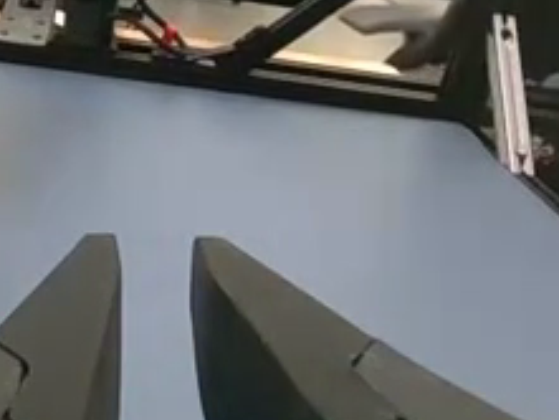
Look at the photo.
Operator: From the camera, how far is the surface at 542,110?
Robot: Close to 33.3 inches.
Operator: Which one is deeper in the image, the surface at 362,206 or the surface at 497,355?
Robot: Probably the surface at 362,206.
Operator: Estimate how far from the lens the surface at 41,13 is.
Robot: It's roughly 30.7 inches from the lens.
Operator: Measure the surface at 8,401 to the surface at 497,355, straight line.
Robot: They're about 16.9 inches apart.
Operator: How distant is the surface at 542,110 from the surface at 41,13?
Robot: Looks like 19.3 inches.
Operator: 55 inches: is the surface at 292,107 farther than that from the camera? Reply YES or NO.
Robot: NO
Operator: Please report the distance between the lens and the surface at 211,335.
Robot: Somewhere near 3.8 inches.
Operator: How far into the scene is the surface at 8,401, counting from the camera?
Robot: The depth is 2.4 inches.
